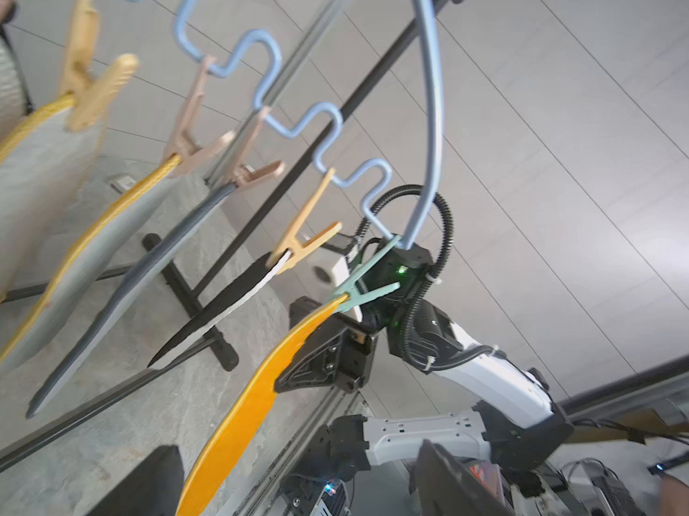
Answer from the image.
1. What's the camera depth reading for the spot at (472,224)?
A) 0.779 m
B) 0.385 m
A)
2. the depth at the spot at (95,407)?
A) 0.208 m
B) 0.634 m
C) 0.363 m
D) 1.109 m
C)
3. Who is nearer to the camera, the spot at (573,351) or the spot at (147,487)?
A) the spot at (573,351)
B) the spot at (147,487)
B)
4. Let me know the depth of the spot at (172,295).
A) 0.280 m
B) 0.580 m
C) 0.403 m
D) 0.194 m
B)
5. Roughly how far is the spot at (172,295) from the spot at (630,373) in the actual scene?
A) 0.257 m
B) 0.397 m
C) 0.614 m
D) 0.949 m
D)
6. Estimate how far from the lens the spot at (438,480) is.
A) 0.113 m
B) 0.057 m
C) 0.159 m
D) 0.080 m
D)
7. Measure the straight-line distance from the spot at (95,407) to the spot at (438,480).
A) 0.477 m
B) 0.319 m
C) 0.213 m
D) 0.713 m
A)
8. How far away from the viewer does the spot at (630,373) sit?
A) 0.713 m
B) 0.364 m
A)
